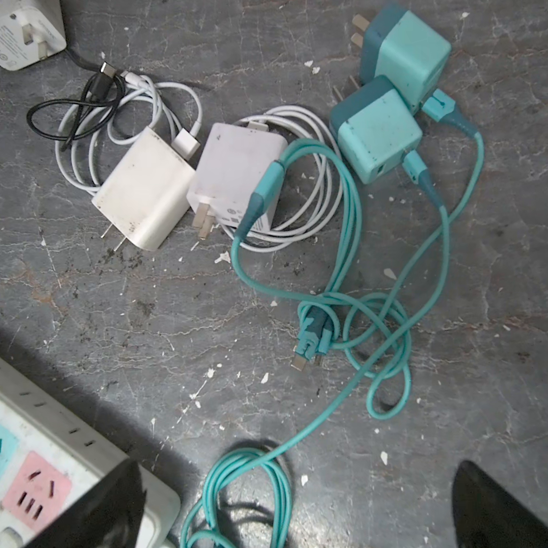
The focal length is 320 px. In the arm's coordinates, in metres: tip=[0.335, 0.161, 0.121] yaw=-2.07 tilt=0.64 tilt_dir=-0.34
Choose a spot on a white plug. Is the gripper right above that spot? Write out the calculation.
White plug: pixel (15, 29)
Going straight down, the gripper lands at: (313, 415)
Offset right in the image ≈ -0.211 m
Offset up in the image ≈ 0.246 m
Image right, in the arm's axes = (cos(yaw), sin(yaw)) = (cos(-2.07), sin(-2.07)) = (-0.479, -0.878)
Image up, in the arm's axes = (-sin(yaw), cos(yaw)) = (0.878, -0.479)
Move = offset right × image right + offset up × image up = -0.211 × (-0.479, -0.878) + 0.246 × (0.878, -0.479) = (0.317, 0.067) m
Target = tip + move = (0.335, 0.161) + (0.317, 0.067) = (0.652, 0.228) m
Length of the move = √(0.317² + 0.067²) = 0.324 m
Lined up (within 0.02 m)? 0.324 ≥ 0.02, so no
